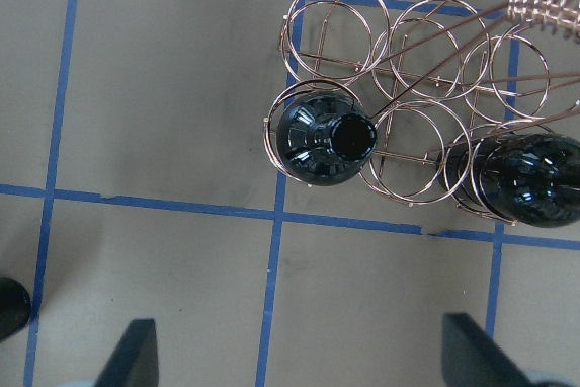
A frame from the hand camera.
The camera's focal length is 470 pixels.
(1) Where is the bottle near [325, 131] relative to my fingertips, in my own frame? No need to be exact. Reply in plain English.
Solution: Approximately 23 millimeters to the right, 62 millimeters up and 109 millimeters forward.
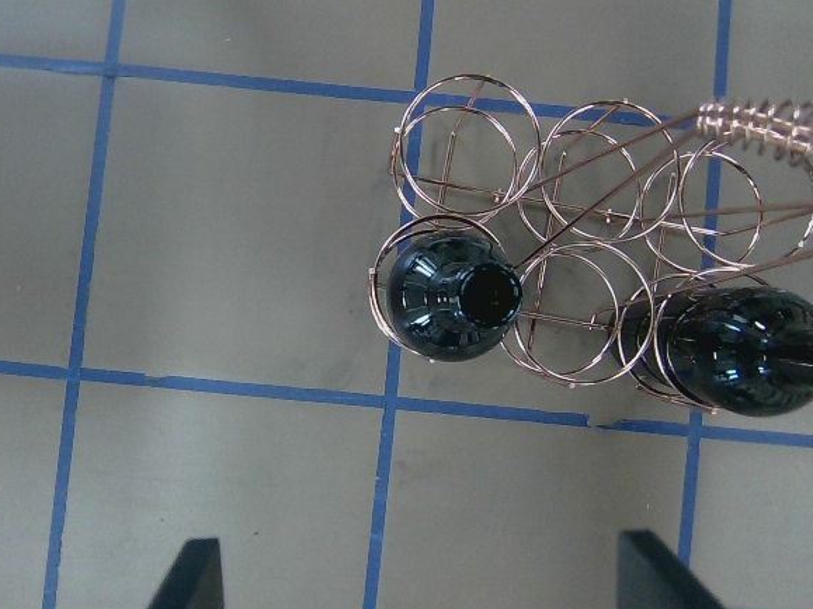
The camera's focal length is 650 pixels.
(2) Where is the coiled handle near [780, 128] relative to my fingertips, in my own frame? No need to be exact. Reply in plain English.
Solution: Approximately 106 millimeters to the right, 108 millimeters up and 35 millimeters forward.
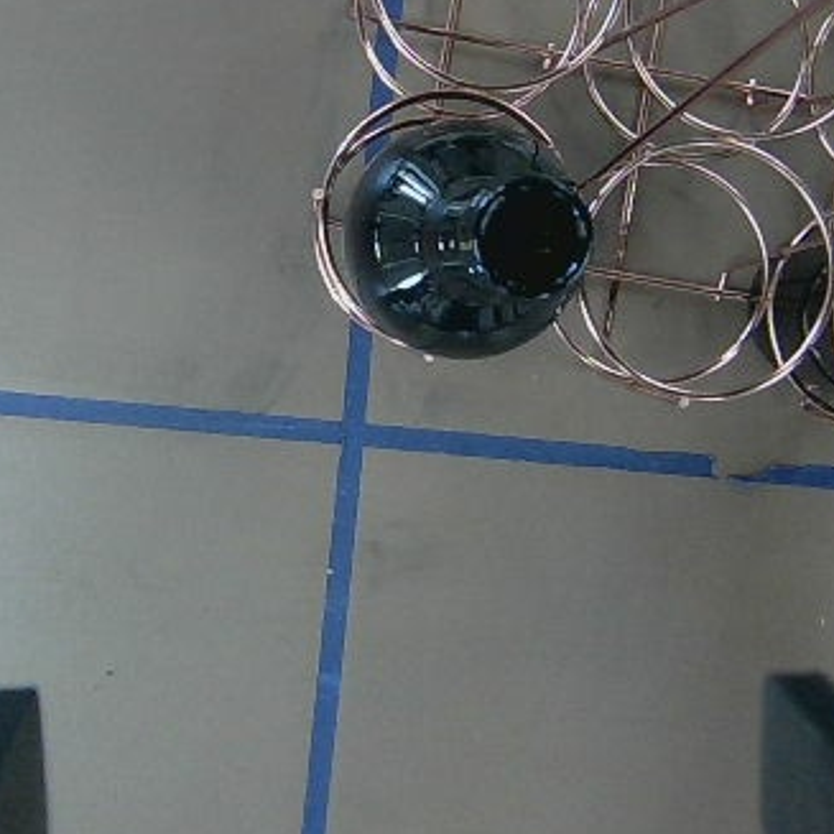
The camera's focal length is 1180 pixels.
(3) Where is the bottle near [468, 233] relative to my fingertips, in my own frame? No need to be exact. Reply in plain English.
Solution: Approximately 22 millimeters to the right, 58 millimeters up and 101 millimeters forward.
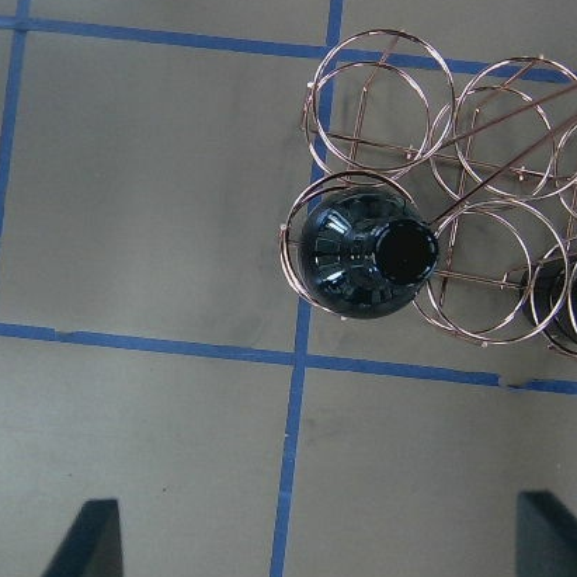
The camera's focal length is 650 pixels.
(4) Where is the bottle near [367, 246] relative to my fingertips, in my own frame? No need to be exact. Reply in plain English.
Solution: Approximately 28 millimeters to the right, 59 millimeters up and 104 millimeters forward.
